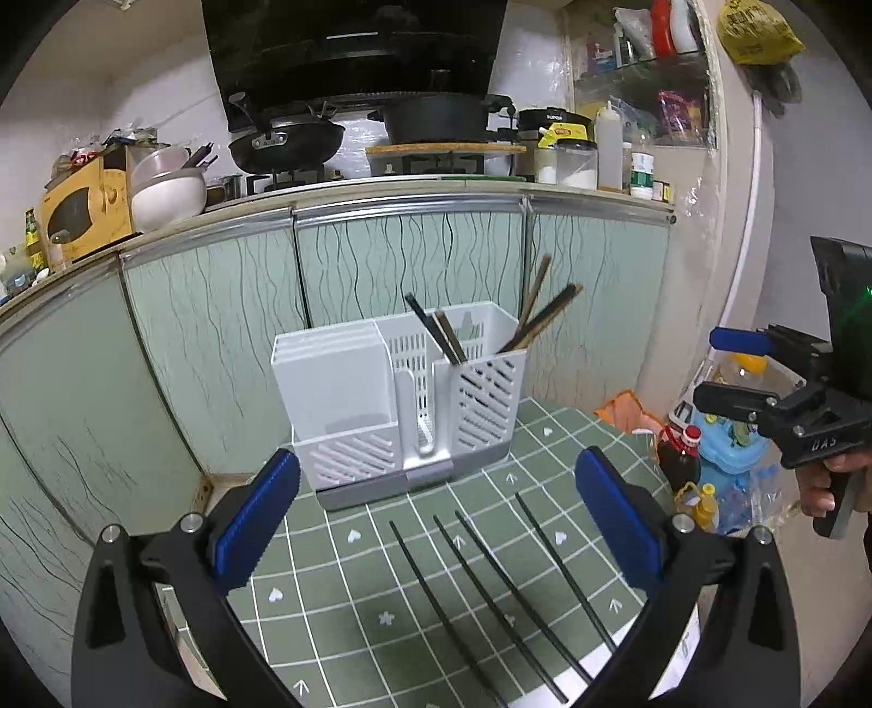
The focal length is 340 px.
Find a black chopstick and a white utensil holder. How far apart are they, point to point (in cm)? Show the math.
Black chopstick: at (428, 321), depth ≈ 23.7 cm
White utensil holder: at (443, 421), depth ≈ 33.9 cm
Difference in the image plane ≈ 9.1 cm
Depth difference = 33.9 − 23.7 = 10.2 cm
Distance = √(difference in the image plane² + depth difference²) = √(9.1² + 10.2²) = 13.7 cm
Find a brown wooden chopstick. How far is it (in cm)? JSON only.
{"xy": [534, 328], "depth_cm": 30.8}
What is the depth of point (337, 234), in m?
0.573
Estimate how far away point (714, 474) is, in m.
0.602
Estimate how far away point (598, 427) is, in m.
0.450
